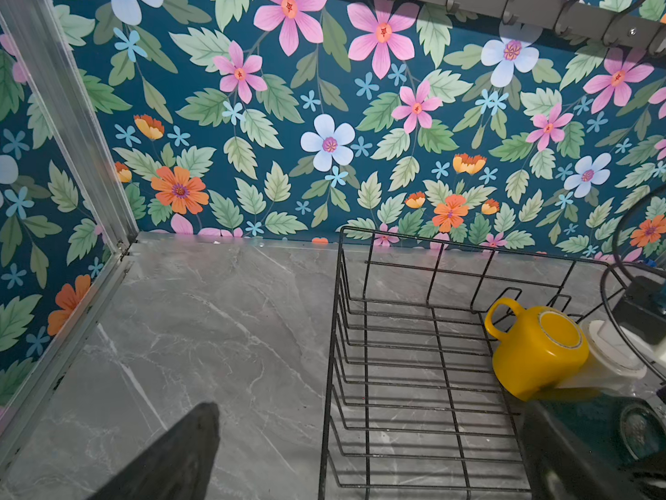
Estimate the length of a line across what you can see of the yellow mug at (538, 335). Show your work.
Real size ≈ 11.2 cm
Opposite edges: (492, 361), (569, 318)
Size in the image = √((569 - 492)² + (361 - 318)²) = 88 px
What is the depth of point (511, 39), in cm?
43.8
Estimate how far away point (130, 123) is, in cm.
45.2
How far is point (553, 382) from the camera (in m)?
0.366
